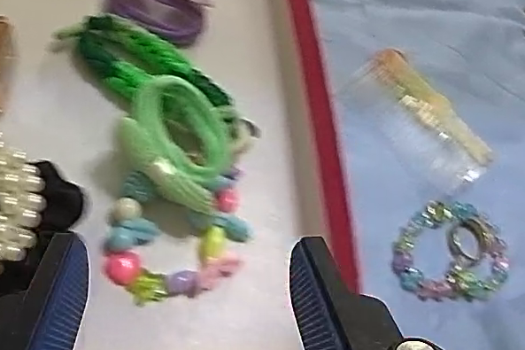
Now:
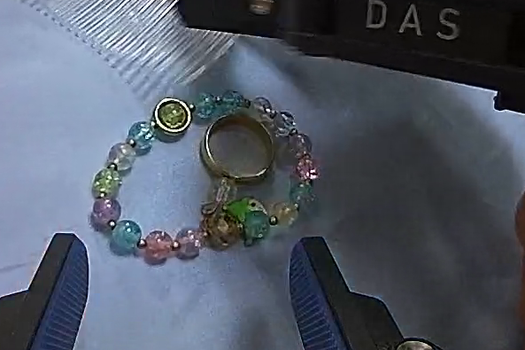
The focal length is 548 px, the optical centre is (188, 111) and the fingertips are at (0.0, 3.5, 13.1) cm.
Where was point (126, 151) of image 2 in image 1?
[412, 227]
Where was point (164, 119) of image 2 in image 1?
[432, 213]
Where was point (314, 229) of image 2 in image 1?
[500, 299]
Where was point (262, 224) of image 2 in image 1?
[479, 289]
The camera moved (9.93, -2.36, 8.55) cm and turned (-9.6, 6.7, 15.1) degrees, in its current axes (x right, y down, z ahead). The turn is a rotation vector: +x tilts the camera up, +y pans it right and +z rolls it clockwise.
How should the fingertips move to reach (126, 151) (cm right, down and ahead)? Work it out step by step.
Same point in image 1: (412, 227)
Lens distortion: too large to triangulate
Depth: about 16.4 cm
Right of the camera = (x - centre x) * depth / focal length = (126 - 188) * 16.4 / 548 = -1.9 cm
Down from the camera = (y - centre y) * depth / focal length = (151 - 111) * 16.4 / 548 = 1.2 cm
From the fingertips = (right, down, depth) - fingertips = (-1.9, 1.2, 16.4) - (0.0, 3.5, 13.1) = (-1.9, -2.3, 3.3) cm
Is that point where the fingertips would close? no
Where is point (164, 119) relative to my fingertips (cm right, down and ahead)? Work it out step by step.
Same point in image 1: (432, 213)
Lens distortion: too large to triangulate
Depth: about 17.0 cm
Right of the camera = (x - centre x) * depth / focal length = (164 - 188) * 17.0 / 548 = -0.7 cm
Down from the camera = (y - centre y) * depth / focal length = (119 - 111) * 17.0 / 548 = 0.2 cm
From the fingertips = (right, down, depth) - fingertips = (-0.7, 0.2, 17.0) - (0.0, 3.5, 13.1) = (-0.7, -3.3, 3.9) cm
Is that point where the fingertips would close? no
